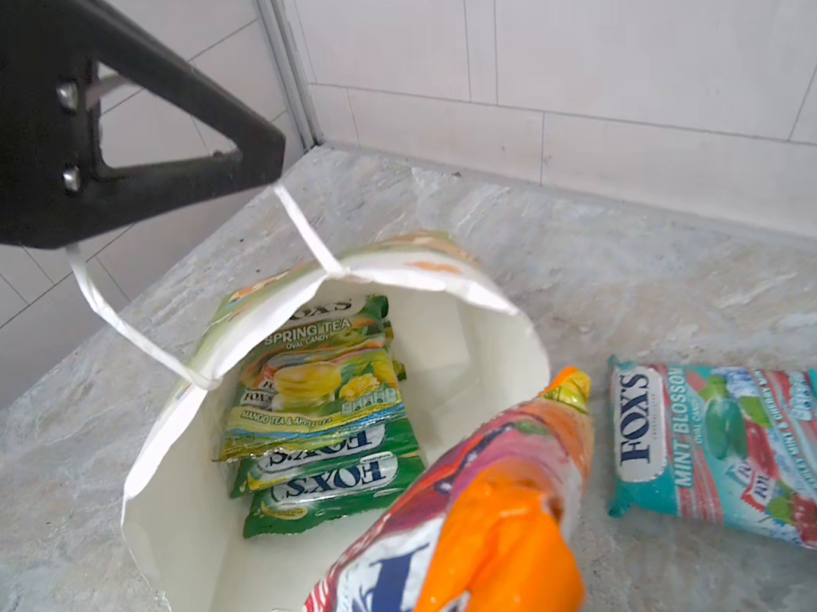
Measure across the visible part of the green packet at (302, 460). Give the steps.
Actual span: about 13.5 cm
Edges: (235, 477), (414, 434)
Span in the image = sqrt((414 - 235)^2 + (477 - 434)^2) = 184 px
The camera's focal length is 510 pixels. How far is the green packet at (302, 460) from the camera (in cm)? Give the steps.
Depth = focal length * actual span / span in the image = 510 * 13.5 / 184 = 37.4 cm
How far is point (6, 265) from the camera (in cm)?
59.5
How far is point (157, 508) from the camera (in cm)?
25.0
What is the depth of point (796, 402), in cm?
36.2
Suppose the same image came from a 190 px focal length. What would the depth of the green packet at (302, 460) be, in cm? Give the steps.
Depth = focal length * actual span / span in the image = 190 * 13.5 / 184 = 13.9 cm
